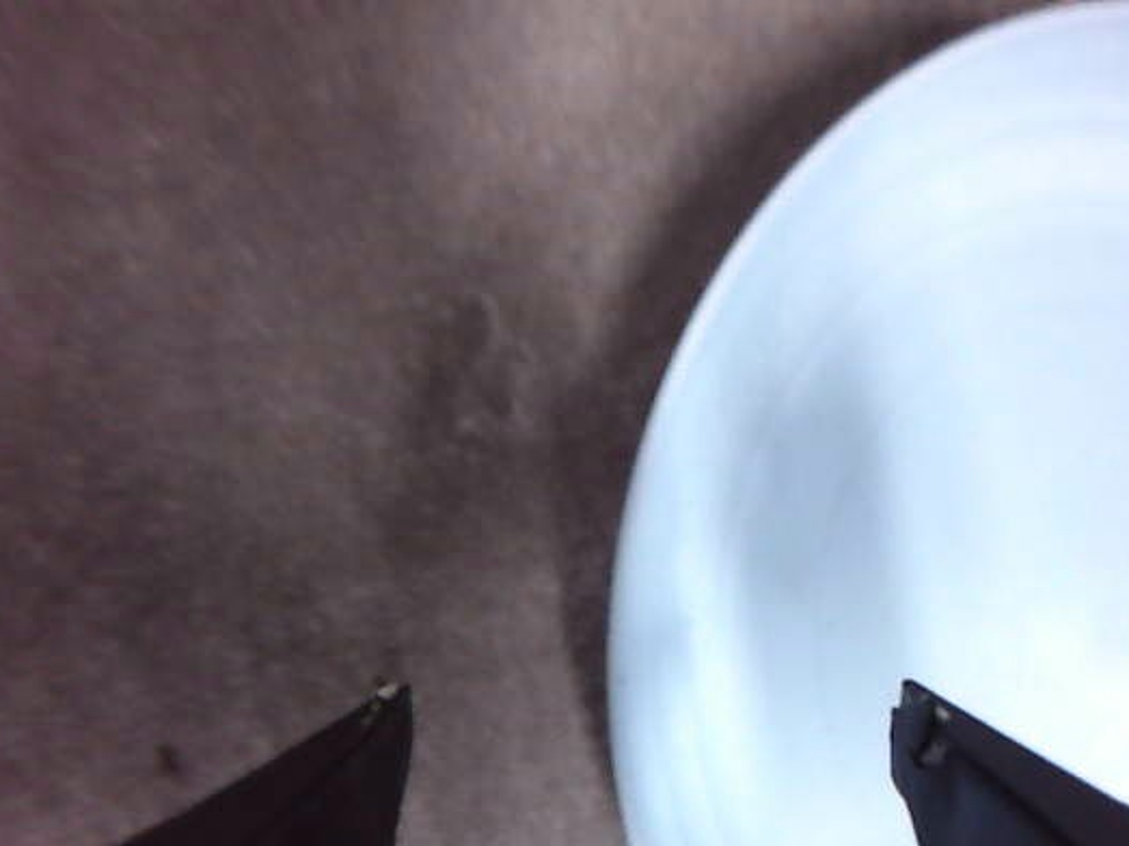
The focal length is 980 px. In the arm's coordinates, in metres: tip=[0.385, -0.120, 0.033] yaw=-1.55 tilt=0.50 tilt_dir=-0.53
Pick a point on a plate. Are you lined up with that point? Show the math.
Plate: pixel (985, 443)
Spot straight below the gripper: (635, 708)
Offset right in the picture ≈ 0.066 m
Offset up in the picture ≈ 0.042 m
Picture right, in the arm's axes = (cos(yaw), sin(yaw)) = (cos(-1.55), sin(-1.55)) = (0.021, -1.000)
Picture up, in the arm's axes = (-sin(yaw), cos(yaw)) = (1.000, 0.021)
Move = offset right * picture right + offset up * picture up = 0.066 * (0.021, -1.000) + 0.042 * (1.000, 0.021) = (0.043, -0.065) m
Goal = tip + move = (0.385, -0.120) + (0.043, -0.065) = (0.428, -0.185) m
Length of the move = sqrt(0.043^2 + (-0.065)^2) = 0.078 m
Lined up (within 0.02 m)? 0.078 >= 0.02, so no
